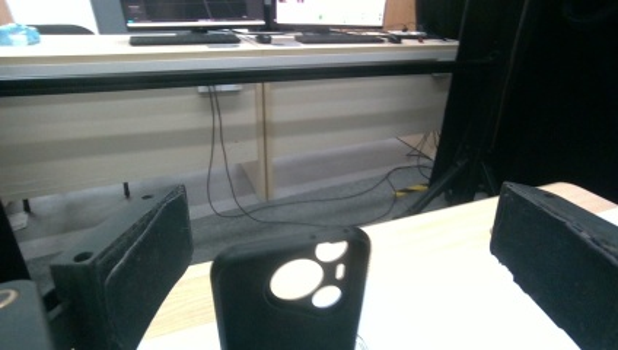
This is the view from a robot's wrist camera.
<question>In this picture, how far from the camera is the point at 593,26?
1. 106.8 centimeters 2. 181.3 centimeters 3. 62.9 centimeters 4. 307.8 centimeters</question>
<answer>1</answer>
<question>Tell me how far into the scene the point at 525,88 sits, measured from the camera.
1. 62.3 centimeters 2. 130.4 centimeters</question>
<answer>2</answer>
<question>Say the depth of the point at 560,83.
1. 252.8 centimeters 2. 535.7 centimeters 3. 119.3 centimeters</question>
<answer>3</answer>
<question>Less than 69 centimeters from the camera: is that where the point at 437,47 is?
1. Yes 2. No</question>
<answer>2</answer>
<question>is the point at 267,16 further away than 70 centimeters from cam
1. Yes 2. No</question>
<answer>1</answer>
